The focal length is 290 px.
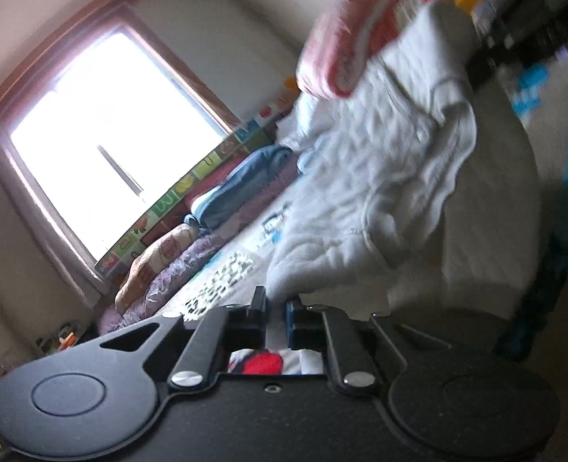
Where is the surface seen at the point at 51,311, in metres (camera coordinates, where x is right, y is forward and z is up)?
(-1.450, 1.352, -0.516)

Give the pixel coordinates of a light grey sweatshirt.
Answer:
(371,192)

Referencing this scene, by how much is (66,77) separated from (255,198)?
5.484 ft

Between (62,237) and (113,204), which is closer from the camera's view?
(62,237)

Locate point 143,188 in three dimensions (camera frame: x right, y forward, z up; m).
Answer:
(-0.868, 1.659, 0.264)

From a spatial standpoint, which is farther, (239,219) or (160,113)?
(160,113)

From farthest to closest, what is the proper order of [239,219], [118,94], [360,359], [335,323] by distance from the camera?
[118,94] → [239,219] → [335,323] → [360,359]

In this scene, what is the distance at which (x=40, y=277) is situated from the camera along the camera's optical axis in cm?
131.5

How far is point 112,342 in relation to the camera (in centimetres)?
7.1

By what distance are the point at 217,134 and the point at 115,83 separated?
2.688 ft

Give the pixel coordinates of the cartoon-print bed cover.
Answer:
[225,275]

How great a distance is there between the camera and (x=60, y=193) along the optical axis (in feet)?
4.769

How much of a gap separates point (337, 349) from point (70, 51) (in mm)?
2343

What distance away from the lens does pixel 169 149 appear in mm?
1713

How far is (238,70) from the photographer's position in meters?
1.707

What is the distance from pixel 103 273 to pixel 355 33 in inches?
68.19

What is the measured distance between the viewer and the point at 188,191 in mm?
1608

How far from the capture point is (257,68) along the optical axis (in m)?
1.746

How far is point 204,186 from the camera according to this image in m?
1.591
